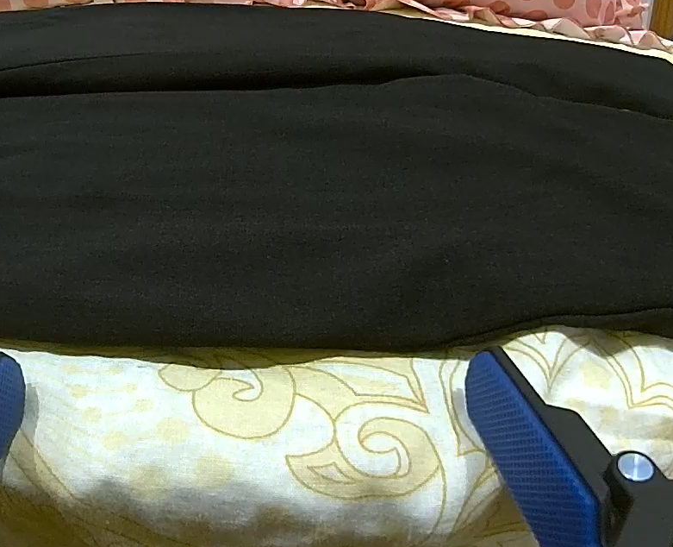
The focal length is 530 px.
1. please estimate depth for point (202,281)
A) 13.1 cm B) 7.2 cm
A
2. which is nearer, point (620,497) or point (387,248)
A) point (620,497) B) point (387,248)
A
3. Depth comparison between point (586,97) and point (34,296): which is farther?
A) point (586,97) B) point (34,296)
A
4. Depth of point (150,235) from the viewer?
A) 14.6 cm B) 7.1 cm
A
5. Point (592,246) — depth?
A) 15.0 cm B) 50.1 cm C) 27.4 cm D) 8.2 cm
A
